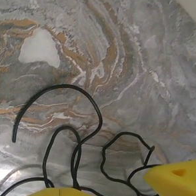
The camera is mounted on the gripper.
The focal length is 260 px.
Can you see whether the surface at (100, 177) or the surface at (36, 144) is farther from the camera? The surface at (100, 177)
Are the camera and the surface at (45, 120) more than 8 inches apart? Reply YES or NO. NO
Need the closer of the surface at (151, 42) and the surface at (61, 6) to the camera. The surface at (61, 6)
Estimate the distance between the camera and the surface at (29, 31). Measure in inches. ~4.7 inches
